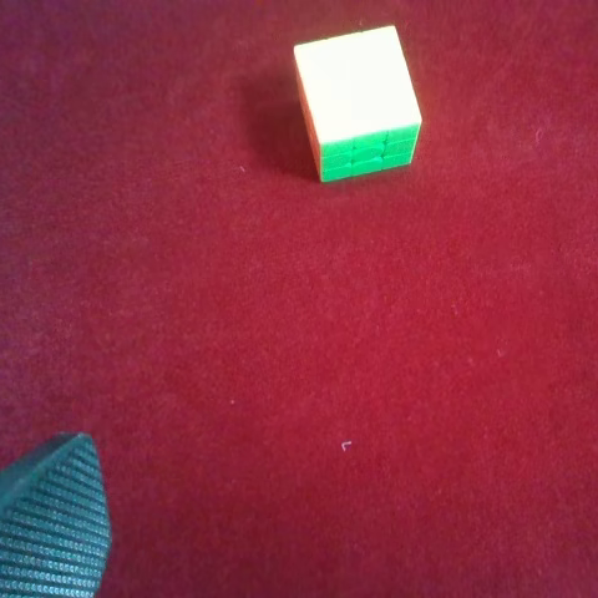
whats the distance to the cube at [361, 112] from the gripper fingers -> 12.0 inches
